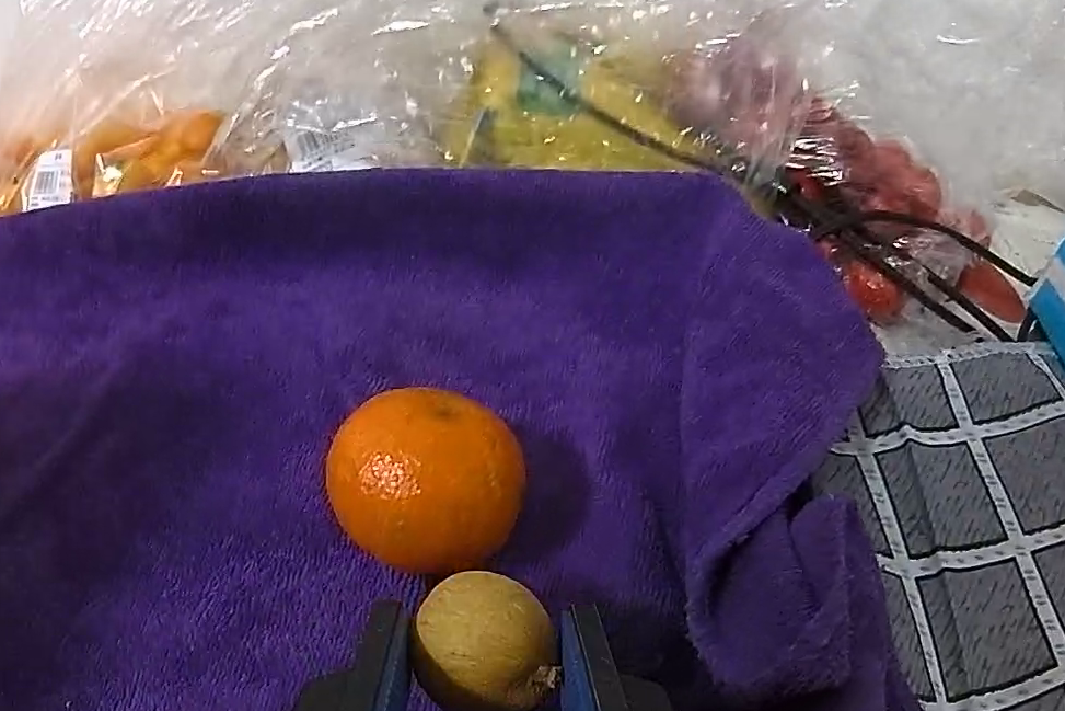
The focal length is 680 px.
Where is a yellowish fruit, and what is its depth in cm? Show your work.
Pixel: (484, 644)
Opposite edges: (483, 708), (487, 571)
Span in the image = √((487 - 483)² + (708 - 571)²) = 137 px
True span ≈ 2.4 cm
Depth = focal length × true span / span in the image = 680 × 2.4 / 137 = 11.9 cm
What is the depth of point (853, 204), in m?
0.21
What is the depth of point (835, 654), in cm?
9.4
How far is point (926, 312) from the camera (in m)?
0.20
